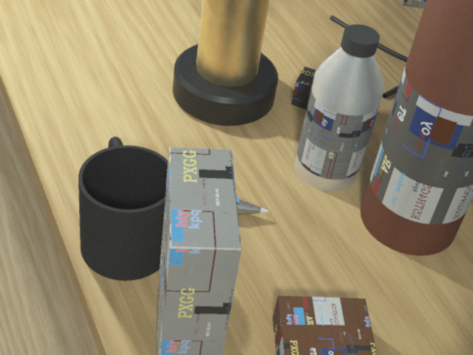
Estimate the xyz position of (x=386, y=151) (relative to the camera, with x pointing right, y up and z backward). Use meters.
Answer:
(0.123, 0.021, -0.640)

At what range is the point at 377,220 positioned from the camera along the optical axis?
0.676 meters

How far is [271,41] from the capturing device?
89.5 cm

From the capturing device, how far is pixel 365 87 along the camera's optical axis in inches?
25.66

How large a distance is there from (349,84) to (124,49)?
301 mm

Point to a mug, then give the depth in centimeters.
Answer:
[122,231], 58.1 centimeters

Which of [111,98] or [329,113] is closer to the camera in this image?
[329,113]

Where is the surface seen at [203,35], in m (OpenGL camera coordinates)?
(-0.031, 0.135, -0.744)

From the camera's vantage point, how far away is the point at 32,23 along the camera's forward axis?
2.842 ft

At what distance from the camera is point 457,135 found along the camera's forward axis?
0.585m

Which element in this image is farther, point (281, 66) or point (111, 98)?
point (281, 66)

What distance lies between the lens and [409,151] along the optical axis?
614mm

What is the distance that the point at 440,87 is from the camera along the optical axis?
1.860 feet

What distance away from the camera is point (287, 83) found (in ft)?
2.753

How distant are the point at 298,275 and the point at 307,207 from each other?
81mm

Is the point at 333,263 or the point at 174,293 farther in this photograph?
the point at 333,263

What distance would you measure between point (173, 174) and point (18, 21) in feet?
1.569

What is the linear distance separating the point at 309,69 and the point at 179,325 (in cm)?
40.4
